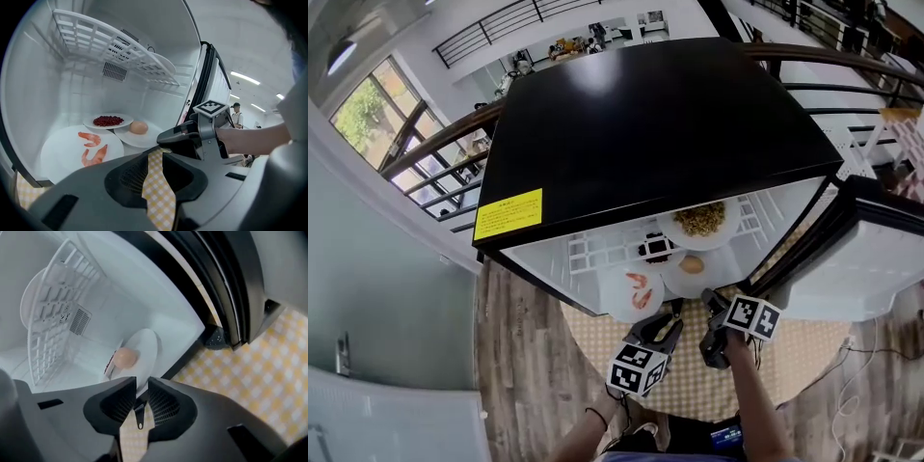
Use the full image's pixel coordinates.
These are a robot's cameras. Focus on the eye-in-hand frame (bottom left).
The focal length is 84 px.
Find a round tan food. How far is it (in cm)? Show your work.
Position in the image: (127, 357)
Edge pixels: (125, 347), (125, 368)
Apparent span = 368 - 347 = 21 px
Actual span ≈ 4.0 cm
Distance from the camera = focal length × actual span / apparent span = 84 × 4.0 / 21 = 16.0 cm
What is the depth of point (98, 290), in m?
0.21
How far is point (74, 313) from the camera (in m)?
0.22
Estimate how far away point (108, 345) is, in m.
0.29
